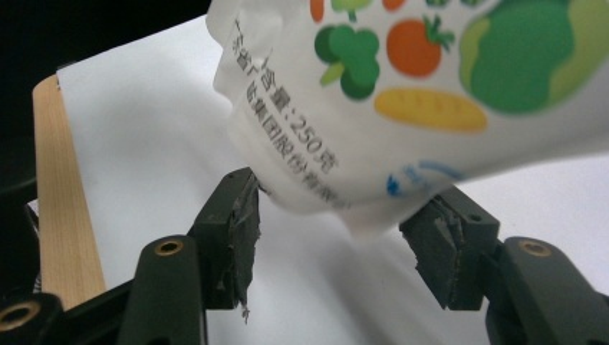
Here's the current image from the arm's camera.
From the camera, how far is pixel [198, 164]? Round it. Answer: 19 centimeters
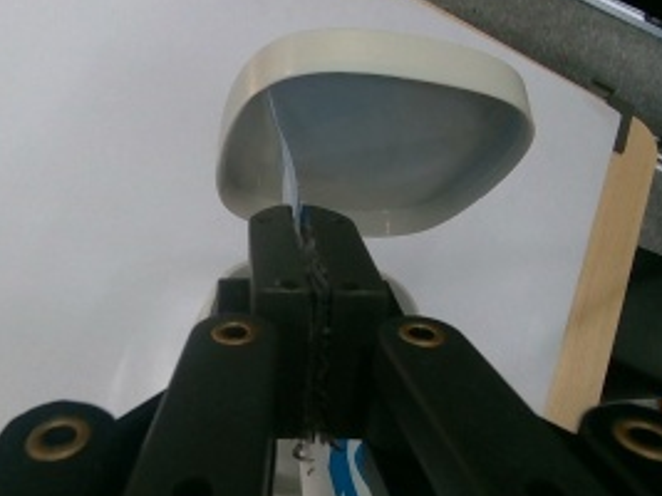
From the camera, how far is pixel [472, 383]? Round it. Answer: 7 centimeters
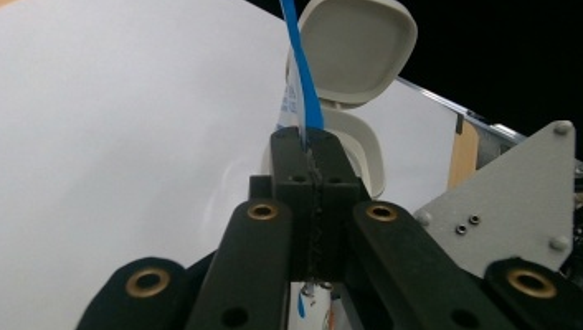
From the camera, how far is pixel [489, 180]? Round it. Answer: 17 centimeters
